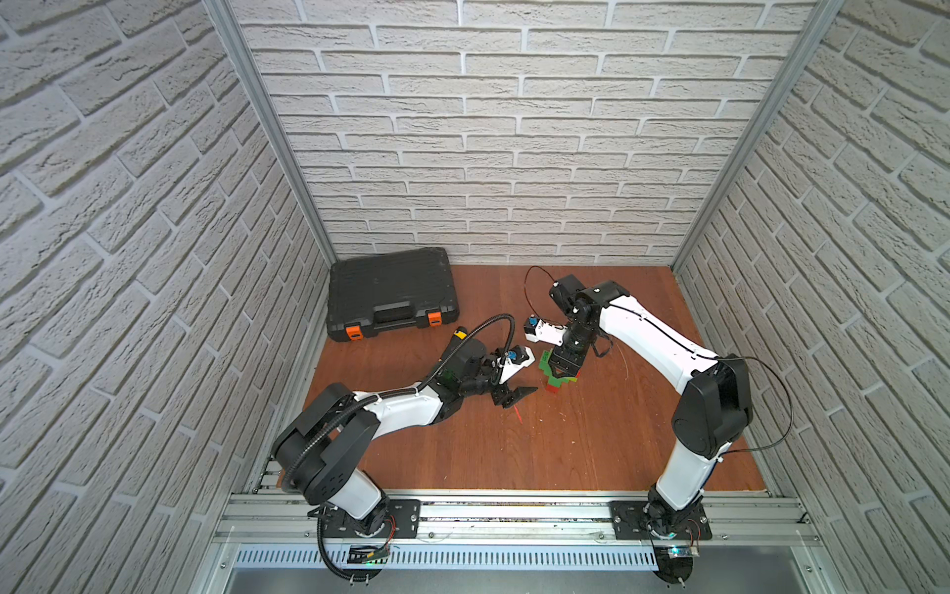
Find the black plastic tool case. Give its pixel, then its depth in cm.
(372, 296), 104.6 cm
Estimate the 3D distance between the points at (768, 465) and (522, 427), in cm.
60.4
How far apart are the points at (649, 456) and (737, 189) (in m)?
0.745
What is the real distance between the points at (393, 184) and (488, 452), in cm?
77.5
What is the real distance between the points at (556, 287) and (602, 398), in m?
0.383
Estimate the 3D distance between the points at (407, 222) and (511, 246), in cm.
34.8
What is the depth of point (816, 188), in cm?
73.5
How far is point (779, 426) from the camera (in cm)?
83.3
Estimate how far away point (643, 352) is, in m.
0.564
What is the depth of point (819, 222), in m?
0.728
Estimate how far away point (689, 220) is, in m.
1.142
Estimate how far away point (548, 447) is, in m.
0.858
